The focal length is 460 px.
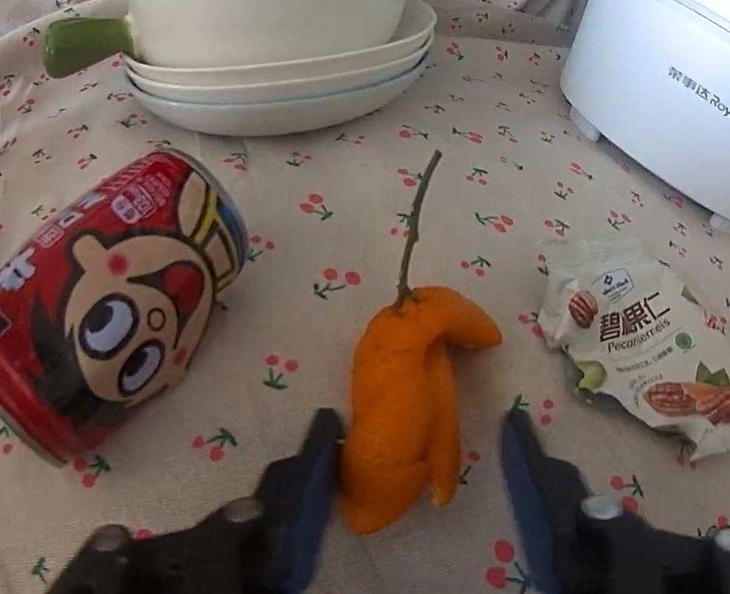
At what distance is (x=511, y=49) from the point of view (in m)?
0.33

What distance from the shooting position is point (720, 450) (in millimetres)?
111

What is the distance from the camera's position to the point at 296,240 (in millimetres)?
173

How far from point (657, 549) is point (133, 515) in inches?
4.78

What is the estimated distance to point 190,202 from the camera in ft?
0.38

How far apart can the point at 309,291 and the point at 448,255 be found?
5.4 centimetres

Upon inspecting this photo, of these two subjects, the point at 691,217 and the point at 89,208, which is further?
the point at 691,217

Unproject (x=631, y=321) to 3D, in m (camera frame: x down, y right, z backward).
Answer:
(0.009, 0.101, -0.154)

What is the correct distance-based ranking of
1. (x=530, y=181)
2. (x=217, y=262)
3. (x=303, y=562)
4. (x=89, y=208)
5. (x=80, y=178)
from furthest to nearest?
1. (x=530, y=181)
2. (x=80, y=178)
3. (x=217, y=262)
4. (x=89, y=208)
5. (x=303, y=562)

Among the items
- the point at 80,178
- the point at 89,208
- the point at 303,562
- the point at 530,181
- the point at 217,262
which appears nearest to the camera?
the point at 303,562

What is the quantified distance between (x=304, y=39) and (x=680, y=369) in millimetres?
199

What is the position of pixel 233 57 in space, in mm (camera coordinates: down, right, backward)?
(-100, -58, -170)

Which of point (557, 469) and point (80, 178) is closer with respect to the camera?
point (557, 469)

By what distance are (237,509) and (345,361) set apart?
70 millimetres

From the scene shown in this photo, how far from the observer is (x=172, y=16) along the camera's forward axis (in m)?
0.16

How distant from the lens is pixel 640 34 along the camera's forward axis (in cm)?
19.9

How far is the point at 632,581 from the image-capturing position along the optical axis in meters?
0.05

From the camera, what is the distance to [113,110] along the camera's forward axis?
211 millimetres

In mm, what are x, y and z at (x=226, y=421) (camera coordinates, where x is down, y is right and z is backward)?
(35, -40, -124)

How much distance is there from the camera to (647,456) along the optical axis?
0.12 metres

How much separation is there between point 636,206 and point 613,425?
15.2 cm

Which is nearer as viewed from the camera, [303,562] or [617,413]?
[303,562]

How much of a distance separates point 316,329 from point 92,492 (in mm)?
87
